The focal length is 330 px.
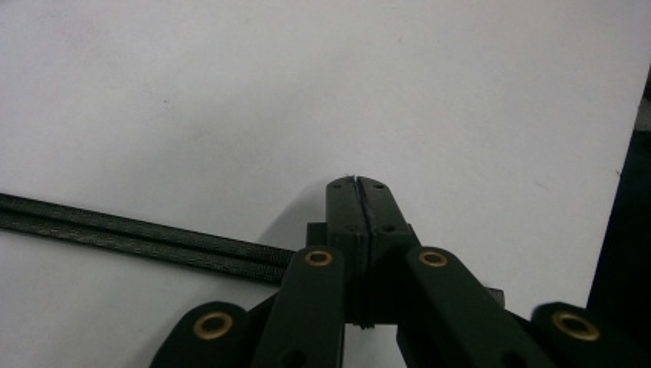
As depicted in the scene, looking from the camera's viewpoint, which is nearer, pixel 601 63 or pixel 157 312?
pixel 157 312

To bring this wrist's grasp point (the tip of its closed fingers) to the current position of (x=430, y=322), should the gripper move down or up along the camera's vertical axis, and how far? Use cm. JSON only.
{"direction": "down", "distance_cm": 1.7}

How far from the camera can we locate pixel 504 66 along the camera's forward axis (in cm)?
16.1

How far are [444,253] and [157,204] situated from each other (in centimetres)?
8.6

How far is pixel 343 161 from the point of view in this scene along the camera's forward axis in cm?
12.4

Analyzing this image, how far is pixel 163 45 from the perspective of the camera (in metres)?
0.128

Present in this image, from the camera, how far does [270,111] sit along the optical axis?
126mm

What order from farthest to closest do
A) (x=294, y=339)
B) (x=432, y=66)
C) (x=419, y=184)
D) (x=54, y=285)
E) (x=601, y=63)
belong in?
1. (x=601, y=63)
2. (x=432, y=66)
3. (x=419, y=184)
4. (x=54, y=285)
5. (x=294, y=339)

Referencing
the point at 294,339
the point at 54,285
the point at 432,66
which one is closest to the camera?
the point at 294,339

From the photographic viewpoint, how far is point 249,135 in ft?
0.395

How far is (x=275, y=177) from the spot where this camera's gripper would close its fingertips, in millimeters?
29

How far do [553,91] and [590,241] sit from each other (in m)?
0.075

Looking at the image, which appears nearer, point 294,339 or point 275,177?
point 294,339

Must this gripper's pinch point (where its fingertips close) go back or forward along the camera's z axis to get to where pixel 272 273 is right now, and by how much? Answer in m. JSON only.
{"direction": "back", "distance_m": 0.020}

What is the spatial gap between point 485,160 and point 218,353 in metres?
0.126

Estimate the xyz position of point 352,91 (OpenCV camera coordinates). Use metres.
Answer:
(0.011, -0.038, 0.137)

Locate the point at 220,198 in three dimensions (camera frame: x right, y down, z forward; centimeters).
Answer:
(-3.5, 0.5, 11.0)

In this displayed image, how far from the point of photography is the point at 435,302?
57 mm

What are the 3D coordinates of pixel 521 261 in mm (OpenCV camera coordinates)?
(73, 29, 123)

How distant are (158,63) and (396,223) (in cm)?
10.7

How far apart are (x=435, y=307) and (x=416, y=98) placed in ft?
0.347

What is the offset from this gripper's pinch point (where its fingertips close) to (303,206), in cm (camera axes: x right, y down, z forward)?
(-1.7, 0.0, 0.1)

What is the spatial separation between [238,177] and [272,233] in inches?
0.90

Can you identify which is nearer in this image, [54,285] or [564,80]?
[54,285]

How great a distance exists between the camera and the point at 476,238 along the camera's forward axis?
123 millimetres

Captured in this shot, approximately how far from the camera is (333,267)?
6.6cm

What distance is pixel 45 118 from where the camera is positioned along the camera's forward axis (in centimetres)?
10.8
